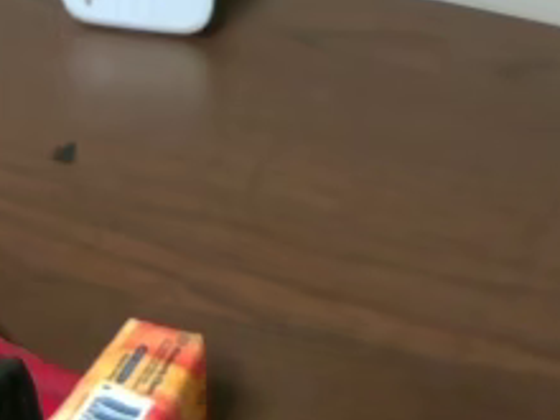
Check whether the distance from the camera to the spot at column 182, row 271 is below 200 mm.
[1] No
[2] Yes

1

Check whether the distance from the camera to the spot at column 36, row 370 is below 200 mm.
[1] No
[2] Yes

1

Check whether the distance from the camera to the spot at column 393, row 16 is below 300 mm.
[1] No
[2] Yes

1

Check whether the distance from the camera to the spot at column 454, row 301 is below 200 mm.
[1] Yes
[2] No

2

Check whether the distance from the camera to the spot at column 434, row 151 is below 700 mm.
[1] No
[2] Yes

2

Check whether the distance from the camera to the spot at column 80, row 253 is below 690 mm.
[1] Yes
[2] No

1

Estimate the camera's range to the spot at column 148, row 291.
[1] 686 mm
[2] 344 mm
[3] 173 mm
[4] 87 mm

2

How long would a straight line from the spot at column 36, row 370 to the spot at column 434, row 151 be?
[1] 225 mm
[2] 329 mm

1

